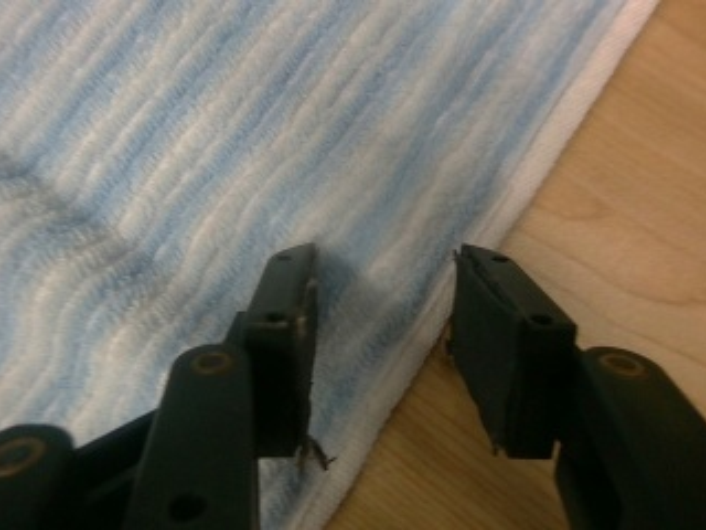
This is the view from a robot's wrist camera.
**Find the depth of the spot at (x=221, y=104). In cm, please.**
It's roughly 11.6 centimetres from the lens.

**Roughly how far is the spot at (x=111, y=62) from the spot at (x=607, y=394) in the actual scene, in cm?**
~12.6 centimetres

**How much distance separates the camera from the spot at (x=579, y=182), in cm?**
11.8 centimetres.

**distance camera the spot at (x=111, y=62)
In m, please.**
The spot at (x=111, y=62) sits about 0.116 metres away.

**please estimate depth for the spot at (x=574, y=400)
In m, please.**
Around 0.070 metres.

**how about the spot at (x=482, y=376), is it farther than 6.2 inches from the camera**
No

